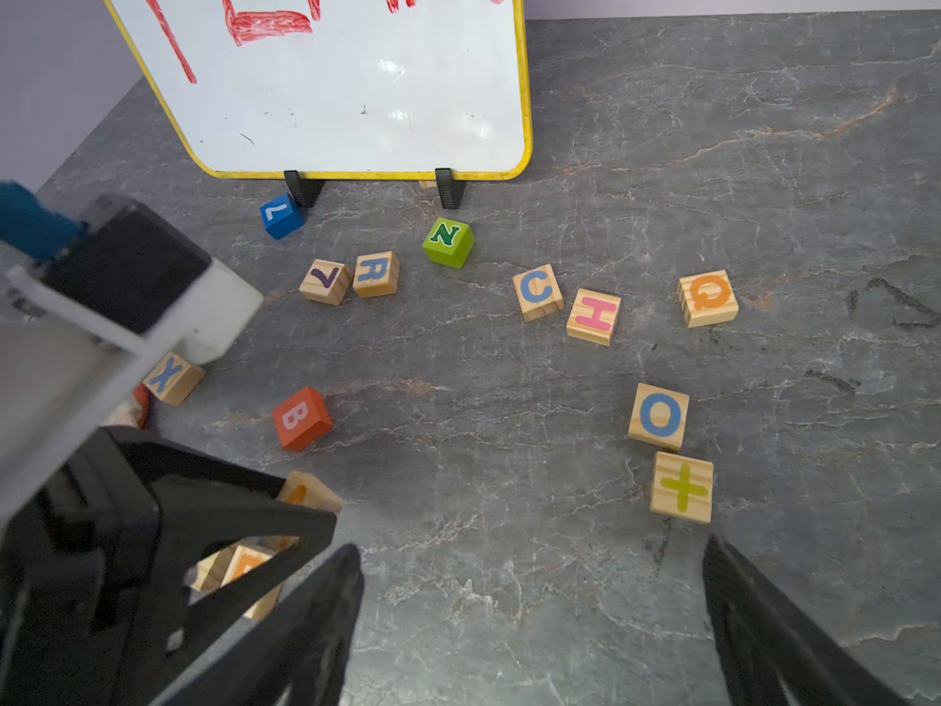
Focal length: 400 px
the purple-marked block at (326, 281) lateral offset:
165 mm to the left
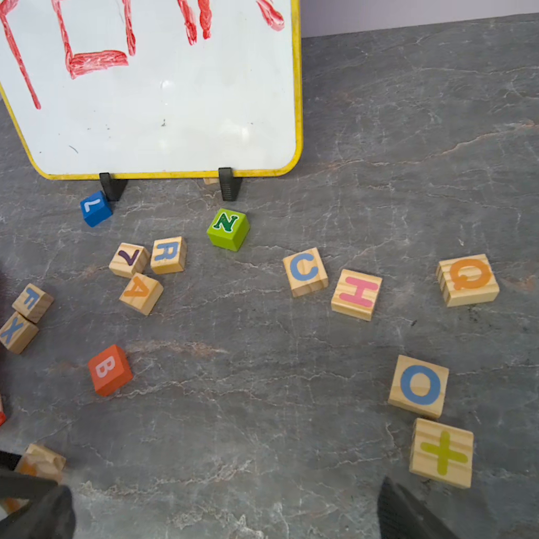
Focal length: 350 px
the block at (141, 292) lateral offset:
78 mm to the left
